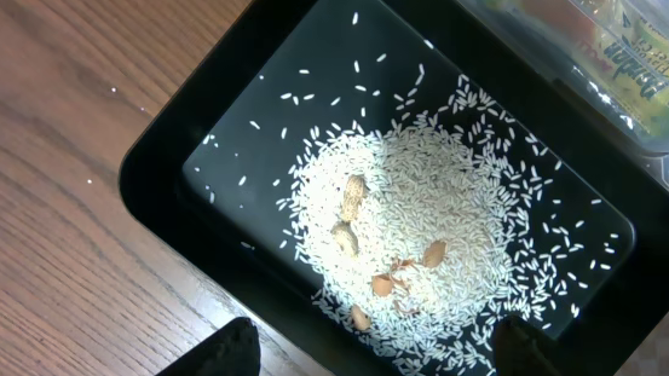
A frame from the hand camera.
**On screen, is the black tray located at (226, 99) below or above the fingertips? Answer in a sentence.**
The black tray located at (226, 99) appears above the fingertips in the photo.

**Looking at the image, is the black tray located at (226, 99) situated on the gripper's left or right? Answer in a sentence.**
For alignment with the black tray located at (226, 99), the direction of travel is left.

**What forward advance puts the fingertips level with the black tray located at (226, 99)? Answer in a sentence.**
To be level with the black tray located at (226, 99), the gripper must still advance 15.9cm.

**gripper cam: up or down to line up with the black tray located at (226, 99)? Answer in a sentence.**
As shown by the wrist cam, the gripper reaches the black tray located at (226, 99) in aim by moving up.

